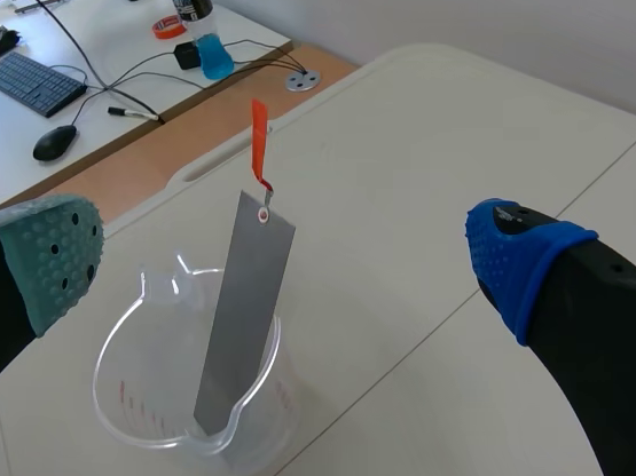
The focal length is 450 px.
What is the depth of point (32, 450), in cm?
28.6
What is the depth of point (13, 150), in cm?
92.2
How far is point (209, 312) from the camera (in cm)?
26.5
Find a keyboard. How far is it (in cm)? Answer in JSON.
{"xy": [25, 80], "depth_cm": 109.5}
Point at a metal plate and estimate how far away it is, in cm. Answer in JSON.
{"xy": [298, 81], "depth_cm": 91.6}
